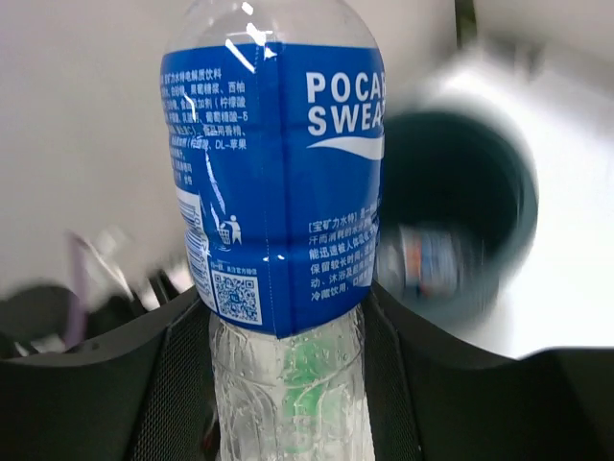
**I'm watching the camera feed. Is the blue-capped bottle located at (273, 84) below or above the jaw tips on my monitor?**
above

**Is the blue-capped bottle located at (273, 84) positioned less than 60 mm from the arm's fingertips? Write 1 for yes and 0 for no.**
0

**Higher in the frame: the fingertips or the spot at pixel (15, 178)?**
the spot at pixel (15, 178)

